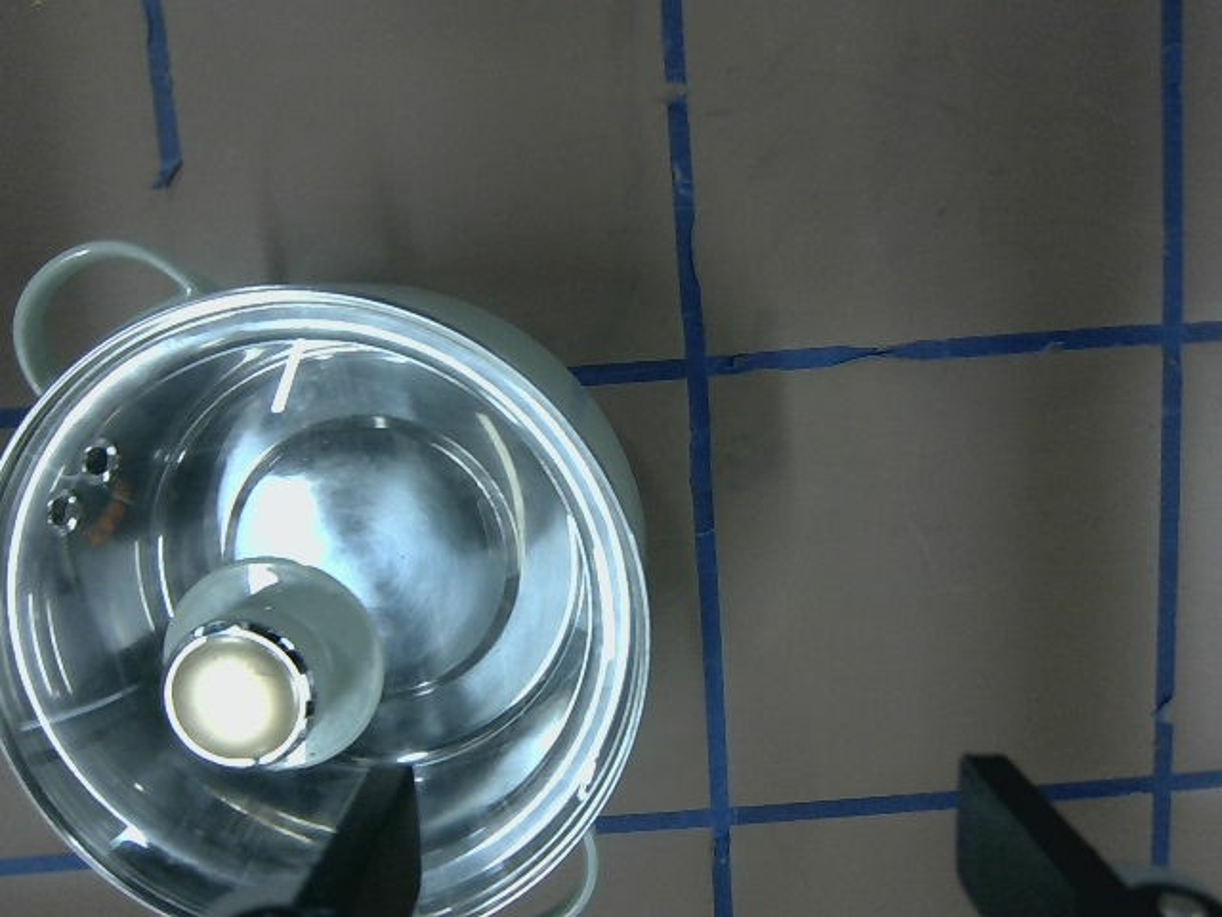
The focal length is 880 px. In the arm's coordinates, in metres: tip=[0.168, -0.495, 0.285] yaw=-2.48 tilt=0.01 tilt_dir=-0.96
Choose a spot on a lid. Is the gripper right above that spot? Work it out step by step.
Lid: pixel (333, 434)
Going straight down, the gripper lands at: (650, 589)
Gap right in the image: about -0.139 m
Gap up in the image: about 0.051 m
Image right, in the arm's axes = (cos(yaw), sin(yaw)) = (cos(-2.48), sin(-2.48)) = (-0.789, -0.614)
Image up, in the arm's axes = (-sin(yaw), cos(yaw)) = (0.614, -0.789)
Move = gap right * image right + gap up * image up = -0.139 * (-0.789, -0.614) + 0.051 * (0.614, -0.789) = (0.141, 0.045) m
Target = tip + move = (0.168, -0.495) + (0.141, 0.045) = (0.309, -0.450) m
Length of the move = sqrt(0.141^2 + 0.045^2) = 0.148 m
Lined up (within 0.02 m)? 0.148 >= 0.02, so no
